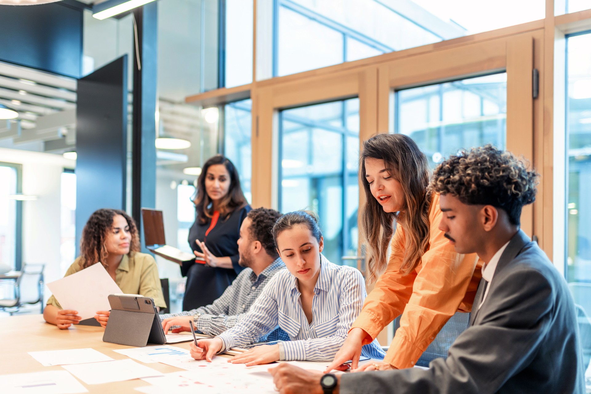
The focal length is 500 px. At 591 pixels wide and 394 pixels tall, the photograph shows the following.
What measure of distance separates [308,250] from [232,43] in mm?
3155

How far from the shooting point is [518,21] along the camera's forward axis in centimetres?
289

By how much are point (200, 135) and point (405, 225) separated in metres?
3.44

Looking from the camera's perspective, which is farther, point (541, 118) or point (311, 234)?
point (541, 118)

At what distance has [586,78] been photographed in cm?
272

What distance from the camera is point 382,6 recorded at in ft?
11.8

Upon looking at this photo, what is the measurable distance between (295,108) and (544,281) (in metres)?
3.16

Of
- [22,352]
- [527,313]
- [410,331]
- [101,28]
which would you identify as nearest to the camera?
[527,313]

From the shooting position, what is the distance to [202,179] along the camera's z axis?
324cm

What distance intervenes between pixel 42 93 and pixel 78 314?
2.91 m

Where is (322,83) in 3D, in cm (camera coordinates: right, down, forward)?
(20, -84, 371)

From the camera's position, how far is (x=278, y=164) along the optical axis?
410 cm

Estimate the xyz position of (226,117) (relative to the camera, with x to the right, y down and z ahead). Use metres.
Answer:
(-0.63, -0.73, 4.64)

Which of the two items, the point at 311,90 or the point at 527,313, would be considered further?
the point at 311,90

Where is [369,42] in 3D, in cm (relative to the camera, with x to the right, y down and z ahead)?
(53, -111, 360)

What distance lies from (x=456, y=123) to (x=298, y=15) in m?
1.56

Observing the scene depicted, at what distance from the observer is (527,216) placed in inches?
106

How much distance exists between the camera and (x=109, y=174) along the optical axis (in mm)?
3996

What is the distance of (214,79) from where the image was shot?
4598 millimetres

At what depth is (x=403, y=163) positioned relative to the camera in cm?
162

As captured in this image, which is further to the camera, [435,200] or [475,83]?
[475,83]

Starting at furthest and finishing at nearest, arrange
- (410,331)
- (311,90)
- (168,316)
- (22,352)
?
(311,90) > (168,316) > (22,352) > (410,331)

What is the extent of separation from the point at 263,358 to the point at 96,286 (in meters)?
1.06
